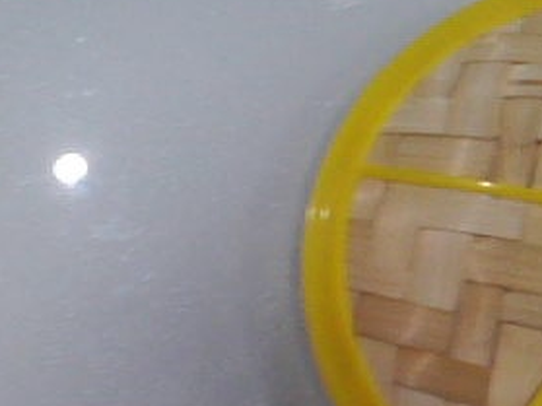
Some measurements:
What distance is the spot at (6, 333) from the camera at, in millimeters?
342 mm
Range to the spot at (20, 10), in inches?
15.7 in
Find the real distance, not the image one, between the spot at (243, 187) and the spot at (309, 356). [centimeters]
6.9 cm
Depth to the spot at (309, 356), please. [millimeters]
326 mm
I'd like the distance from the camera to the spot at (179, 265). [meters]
0.345 m
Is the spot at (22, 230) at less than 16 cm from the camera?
Nope
